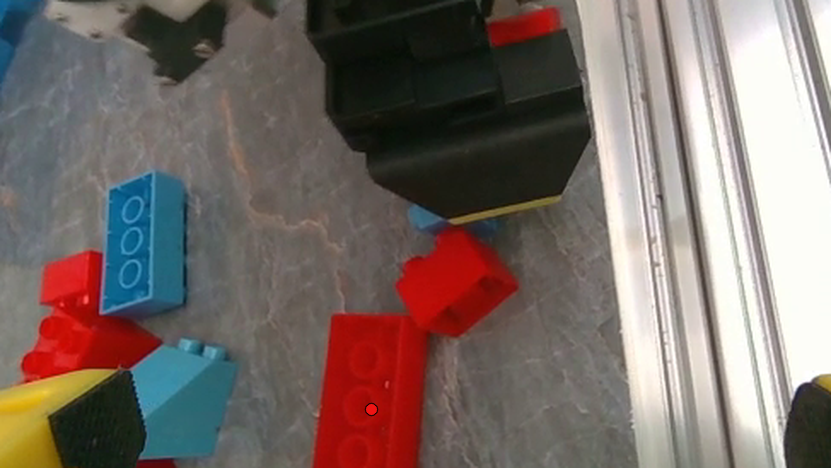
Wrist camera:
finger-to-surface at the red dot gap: 15.5 cm
